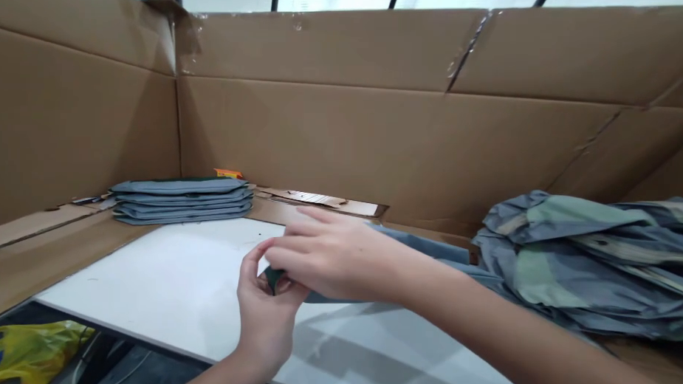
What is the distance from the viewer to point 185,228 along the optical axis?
462 mm

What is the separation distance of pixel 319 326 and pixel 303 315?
3.0 centimetres

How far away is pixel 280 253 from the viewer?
0.541 feet

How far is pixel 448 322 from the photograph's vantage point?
0.557 ft

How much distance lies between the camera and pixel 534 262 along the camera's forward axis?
0.547 metres

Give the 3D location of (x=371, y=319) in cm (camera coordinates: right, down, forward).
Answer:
(4.4, 25.4, 35.1)

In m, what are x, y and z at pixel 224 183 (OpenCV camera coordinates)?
(-0.298, -0.032, 0.545)

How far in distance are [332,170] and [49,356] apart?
46.01 inches

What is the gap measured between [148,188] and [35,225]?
0.255 meters

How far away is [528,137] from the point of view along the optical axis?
0.674m

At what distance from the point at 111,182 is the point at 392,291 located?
0.686m

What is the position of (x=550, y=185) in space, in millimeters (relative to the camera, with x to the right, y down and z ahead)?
(460, -9, 712)

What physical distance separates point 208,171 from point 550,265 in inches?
36.08

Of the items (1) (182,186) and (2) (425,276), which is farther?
(1) (182,186)

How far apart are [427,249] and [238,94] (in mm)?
684

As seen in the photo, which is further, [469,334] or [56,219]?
[56,219]

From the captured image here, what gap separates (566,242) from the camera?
22.76 inches

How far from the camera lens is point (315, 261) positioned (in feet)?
0.512

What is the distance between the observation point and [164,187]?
0.448 meters

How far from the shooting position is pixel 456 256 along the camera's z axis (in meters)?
0.379
